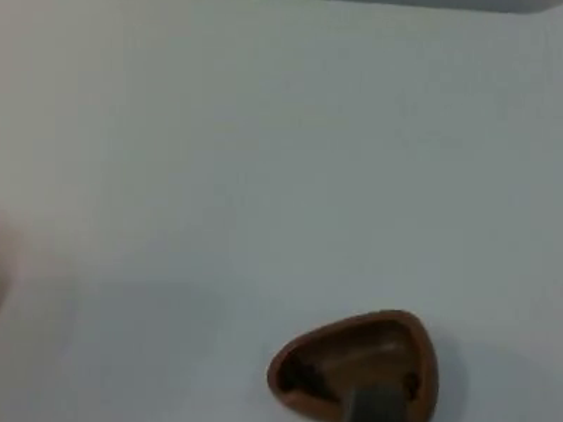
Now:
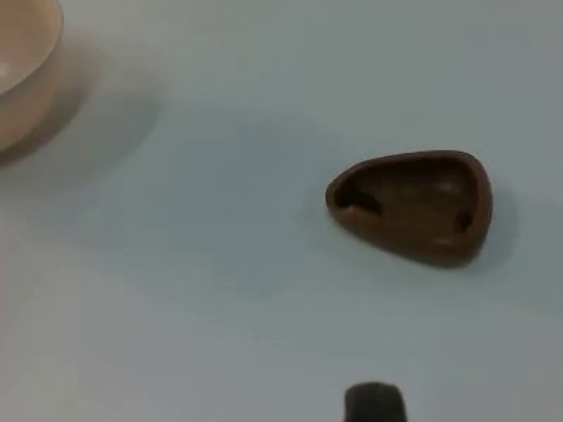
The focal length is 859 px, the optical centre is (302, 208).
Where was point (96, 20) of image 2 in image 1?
[9, 193]
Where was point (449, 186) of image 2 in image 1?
[392, 345]
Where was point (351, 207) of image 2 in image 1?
[295, 391]
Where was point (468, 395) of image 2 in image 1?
out of view
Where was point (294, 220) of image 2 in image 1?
[240, 405]
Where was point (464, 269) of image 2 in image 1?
out of view
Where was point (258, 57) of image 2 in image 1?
[180, 213]
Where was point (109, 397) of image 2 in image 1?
out of view
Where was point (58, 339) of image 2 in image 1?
out of view
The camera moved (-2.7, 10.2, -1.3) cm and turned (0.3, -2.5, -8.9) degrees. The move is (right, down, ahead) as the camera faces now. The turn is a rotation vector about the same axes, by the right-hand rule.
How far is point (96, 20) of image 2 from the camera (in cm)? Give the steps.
Match in image 1: (9, 193)
Lens distortion: small
Corrected for the turn = (9, 193) rotated by (-0.3, 2.5, 8.9) degrees = (56, 156)
Parallax in y = 156 - 20 = 136 px
Pixels from centre = 156 - 208 = -52 px
Depth = (focal length * move down - pixels from centre * move ahead) / parallax = (859 * 10.2 - (-52) * (-1.3)) / 136 = (8761.8 - 67.6) / 136 = 8694.2 / 136 = 63.9 cm
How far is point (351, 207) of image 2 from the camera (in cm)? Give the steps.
Match in image 1: (295, 391)
Lens distortion: small
Corrected for the turn = (295, 391) rotated by (-0.3, 2.5, 8.9) degrees = (304, 395)
Parallax in y = 395 - 207 = 188 px
Pixels from centre = 395 - 208 = 187 px
Depth = (focal length * move down - pixels from centre * move ahead) / parallax = (859 * 10.2 - 187 * (-1.3)) / 188 = (8761.8 - (-243.1)) / 188 = 9004.9 / 188 = 47.9 cm
